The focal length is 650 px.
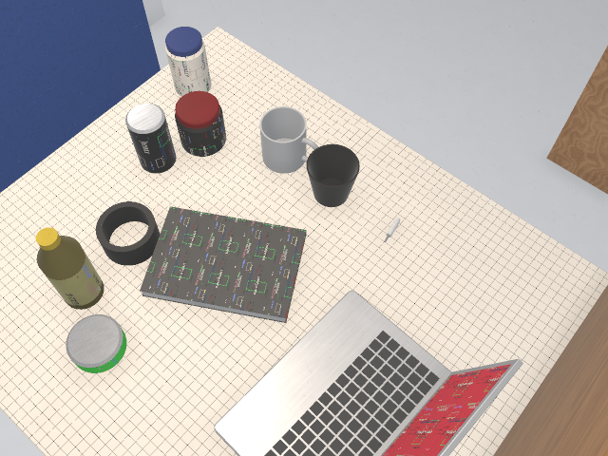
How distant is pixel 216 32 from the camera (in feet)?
4.455

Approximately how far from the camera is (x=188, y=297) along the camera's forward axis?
1026 mm

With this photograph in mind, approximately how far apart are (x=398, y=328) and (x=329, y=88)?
1468 millimetres

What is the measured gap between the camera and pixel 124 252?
1.038 metres

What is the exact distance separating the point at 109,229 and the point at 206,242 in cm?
16.9

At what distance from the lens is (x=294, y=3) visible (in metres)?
2.550

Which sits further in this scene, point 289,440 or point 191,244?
point 191,244

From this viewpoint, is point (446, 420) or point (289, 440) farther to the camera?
point (289, 440)

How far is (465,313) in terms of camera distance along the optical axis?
1037mm

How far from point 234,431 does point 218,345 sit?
0.139 meters

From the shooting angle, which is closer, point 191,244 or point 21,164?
point 191,244

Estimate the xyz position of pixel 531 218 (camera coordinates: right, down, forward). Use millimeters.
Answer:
(721, -29, 2046)

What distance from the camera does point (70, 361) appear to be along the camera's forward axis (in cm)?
99.4

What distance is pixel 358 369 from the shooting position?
38.43 inches

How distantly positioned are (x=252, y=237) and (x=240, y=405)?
0.912ft

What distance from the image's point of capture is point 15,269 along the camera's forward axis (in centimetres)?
107.4

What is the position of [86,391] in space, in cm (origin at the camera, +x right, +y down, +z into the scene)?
(-32.6, 24.6, 97.0)
